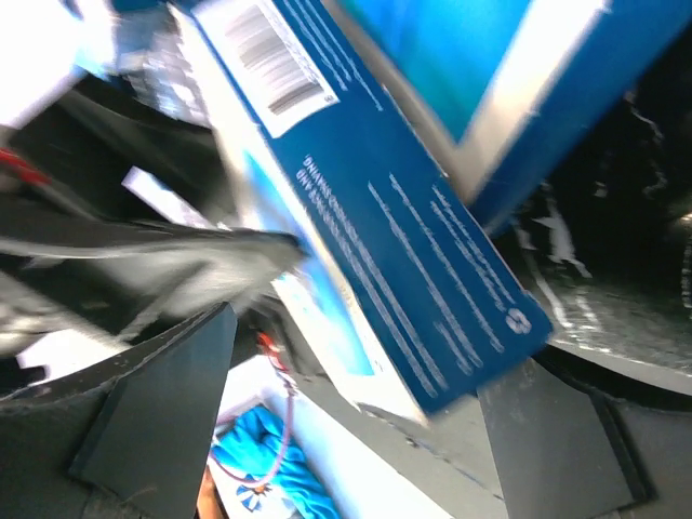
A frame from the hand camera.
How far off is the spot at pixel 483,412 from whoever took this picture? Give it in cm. 13.0 cm from the camera.
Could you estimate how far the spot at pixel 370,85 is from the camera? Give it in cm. Roughly 10.5 cm from the viewpoint.
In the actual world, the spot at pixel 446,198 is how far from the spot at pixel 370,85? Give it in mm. Around 35 mm.
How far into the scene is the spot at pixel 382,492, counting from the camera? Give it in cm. About 39.7 cm.
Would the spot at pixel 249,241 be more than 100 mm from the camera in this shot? yes
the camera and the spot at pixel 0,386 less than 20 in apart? yes
